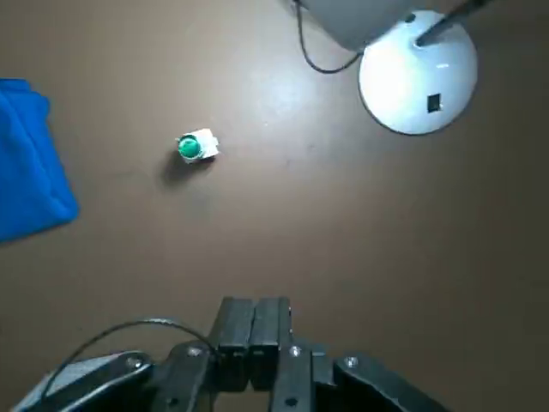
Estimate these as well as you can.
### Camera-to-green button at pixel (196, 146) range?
The distance from the camera to the green button at pixel (196, 146) comes out to 338 mm.

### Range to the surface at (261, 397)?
In camera coordinates, the surface at (261, 397) has a depth of 483 mm.

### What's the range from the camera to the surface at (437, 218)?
Along the camera's viewing axis, the surface at (437, 218) is 434 mm out.

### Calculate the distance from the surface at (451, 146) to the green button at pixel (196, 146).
The vector from the surface at (451, 146) to the green button at pixel (196, 146) has a length of 312 mm.

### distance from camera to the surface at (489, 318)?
In this image, the depth of the surface at (489, 318) is roughly 462 mm.

